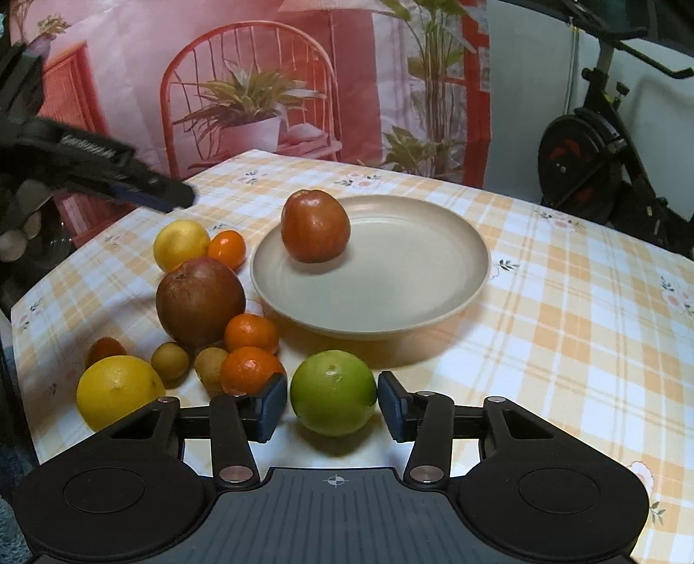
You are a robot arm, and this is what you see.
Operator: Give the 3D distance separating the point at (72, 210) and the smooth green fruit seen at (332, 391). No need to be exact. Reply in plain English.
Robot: The distance of the point at (72, 210) from the smooth green fruit seen at (332, 391) is about 32 inches.
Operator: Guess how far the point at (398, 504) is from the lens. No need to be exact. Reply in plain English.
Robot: The distance from the camera to the point at (398, 504) comes out to 2 inches.
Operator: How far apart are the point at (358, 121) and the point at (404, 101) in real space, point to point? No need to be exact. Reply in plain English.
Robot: The Euclidean distance from the point at (358, 121) to the point at (404, 101) measures 6 inches.
